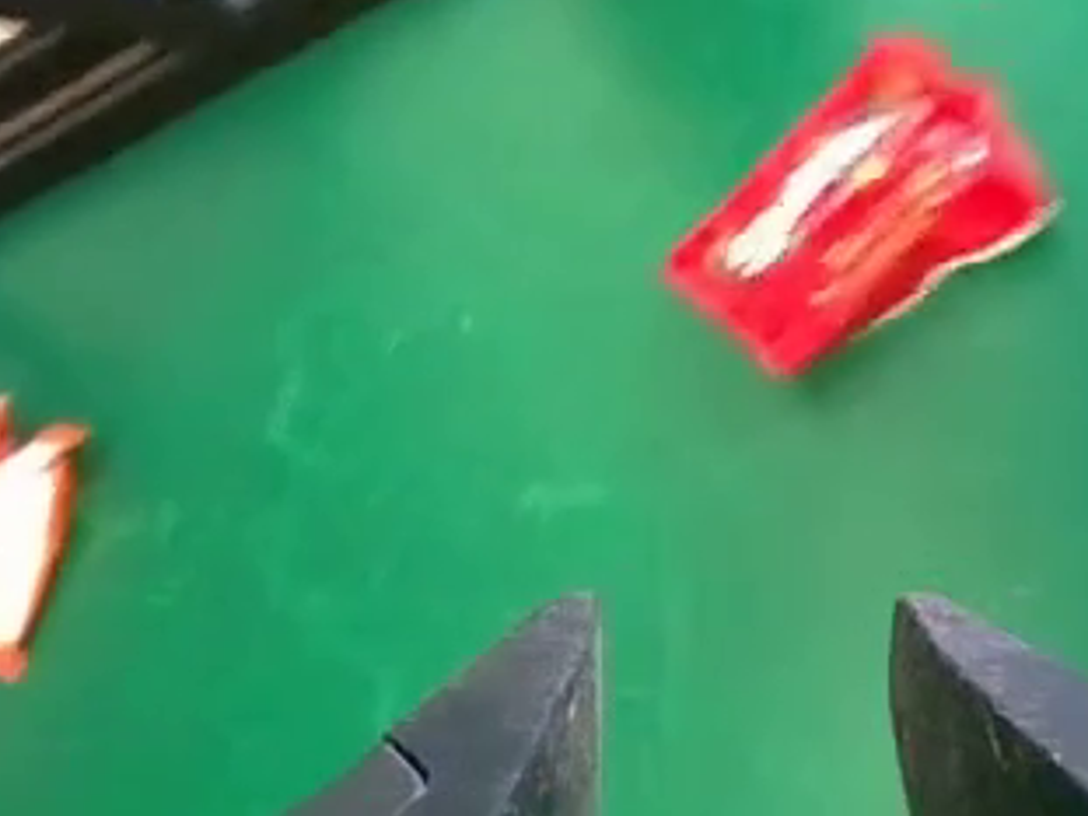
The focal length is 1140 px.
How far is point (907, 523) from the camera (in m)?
0.240
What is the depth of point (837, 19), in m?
0.295
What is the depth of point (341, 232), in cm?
35.4
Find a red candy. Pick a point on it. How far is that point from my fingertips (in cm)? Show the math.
Where the fingertips would meet: at (777, 659), depth ≈ 10.9 cm
Red candy: at (865, 194), depth ≈ 25.7 cm
Ahead = object depth - fingertip depth = 25.7 - 10.9 = 14.8 cm
Right of the fingertips ≈ 3.4 cm
Down from the fingertips ≈ -7.9 cm
Distance = sqrt(ahead^2 + right^2 + down^2) = sqrt(14.8^2 + 3.4^2 + (-7.9)^2) = 17.1 cm
